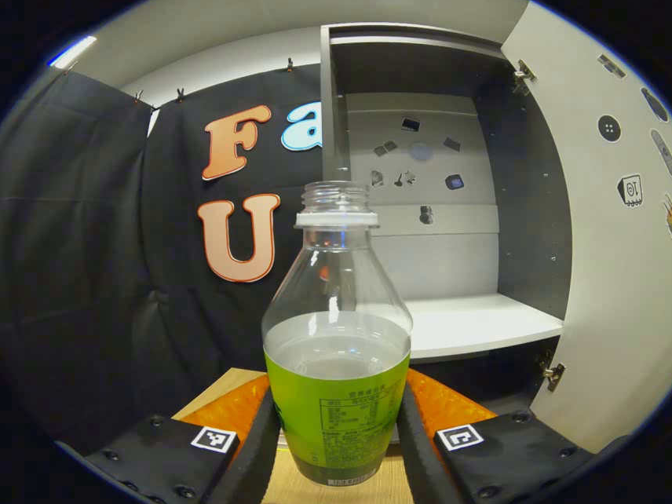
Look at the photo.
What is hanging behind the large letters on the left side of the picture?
A black cloth curtain.

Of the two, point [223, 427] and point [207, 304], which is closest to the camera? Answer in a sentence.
Measured from the camera, the closer of point [223, 427] and point [207, 304] is point [223, 427].

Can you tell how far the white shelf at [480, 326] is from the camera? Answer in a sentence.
From the look of it, the white shelf at [480, 326] is 13.3 inches from the camera.

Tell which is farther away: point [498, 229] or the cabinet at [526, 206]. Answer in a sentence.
Checking point [498, 229] against the cabinet at [526, 206], the farther from the camera turns out to be point [498, 229].

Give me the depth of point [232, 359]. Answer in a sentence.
The depth of point [232, 359] is 32.8 inches.

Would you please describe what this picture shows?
A gripper with orange fingers holds an uncapped clear plastic bottle with a green label in front of an open cabinet and a black curtain decorated with large letters.

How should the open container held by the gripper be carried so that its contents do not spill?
Keep it upright and move slowly.

